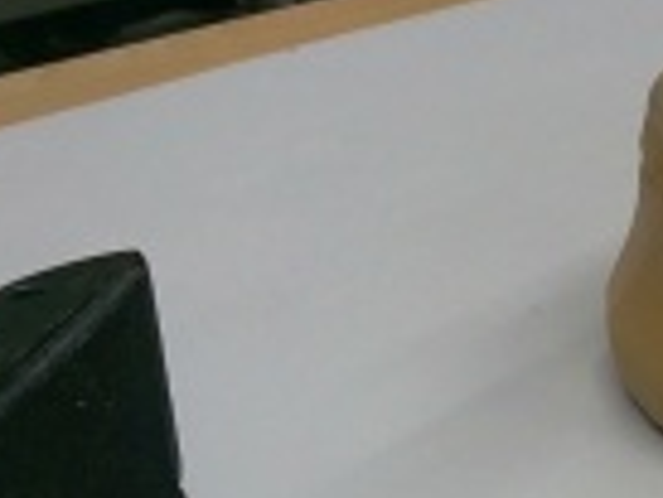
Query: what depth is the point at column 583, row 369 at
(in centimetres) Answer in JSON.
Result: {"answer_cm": 27.2}
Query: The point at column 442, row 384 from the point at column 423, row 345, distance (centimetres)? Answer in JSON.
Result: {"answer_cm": 1.8}
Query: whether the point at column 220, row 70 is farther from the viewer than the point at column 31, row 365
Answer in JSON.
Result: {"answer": true}
